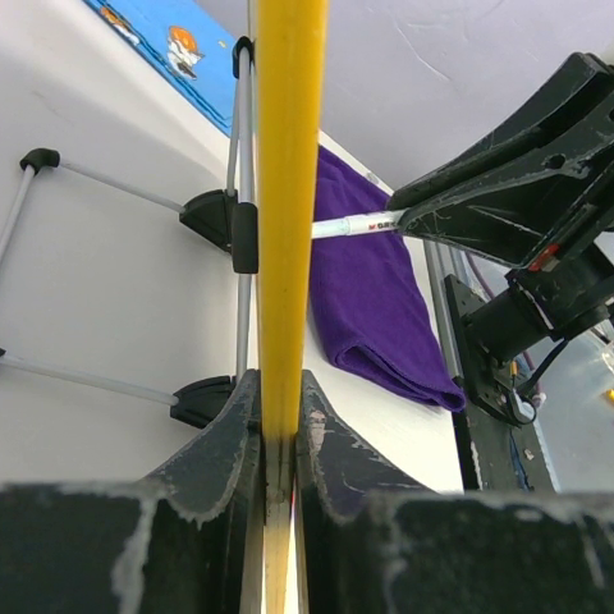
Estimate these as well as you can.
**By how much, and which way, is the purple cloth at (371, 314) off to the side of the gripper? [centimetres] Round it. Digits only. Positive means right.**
+7

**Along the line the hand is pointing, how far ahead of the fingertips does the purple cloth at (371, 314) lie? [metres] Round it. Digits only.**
0.20

